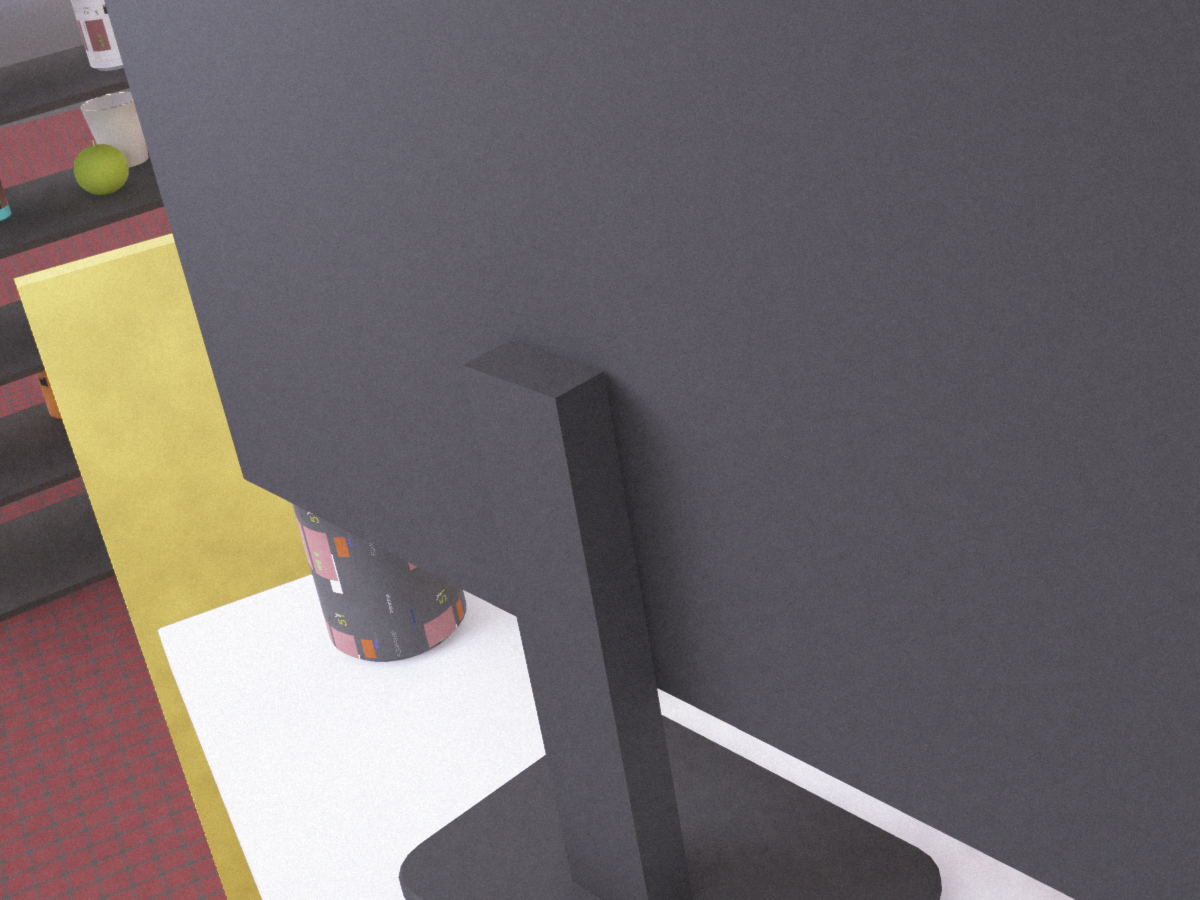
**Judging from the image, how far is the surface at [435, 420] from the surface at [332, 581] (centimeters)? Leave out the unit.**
24.2

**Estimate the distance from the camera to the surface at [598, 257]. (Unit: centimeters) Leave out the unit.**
61.3

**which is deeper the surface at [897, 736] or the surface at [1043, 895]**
surface at [1043, 895]

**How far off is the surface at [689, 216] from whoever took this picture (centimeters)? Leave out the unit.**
56.7

